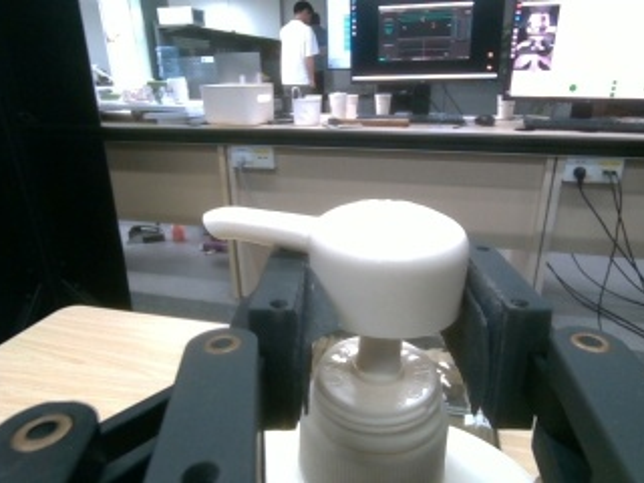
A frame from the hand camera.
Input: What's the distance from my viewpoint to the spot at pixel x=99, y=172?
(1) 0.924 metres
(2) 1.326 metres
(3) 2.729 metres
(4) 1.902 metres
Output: (2)
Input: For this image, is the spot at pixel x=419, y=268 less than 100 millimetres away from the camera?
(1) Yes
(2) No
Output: (1)
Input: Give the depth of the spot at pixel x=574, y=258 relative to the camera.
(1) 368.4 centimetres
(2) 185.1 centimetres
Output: (2)
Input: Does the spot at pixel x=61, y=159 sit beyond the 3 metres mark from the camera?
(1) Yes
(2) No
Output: (2)
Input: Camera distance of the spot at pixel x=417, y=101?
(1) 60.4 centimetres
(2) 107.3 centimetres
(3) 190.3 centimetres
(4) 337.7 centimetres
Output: (3)
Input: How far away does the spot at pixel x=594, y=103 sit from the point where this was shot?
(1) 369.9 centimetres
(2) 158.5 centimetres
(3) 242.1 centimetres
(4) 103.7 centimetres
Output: (2)
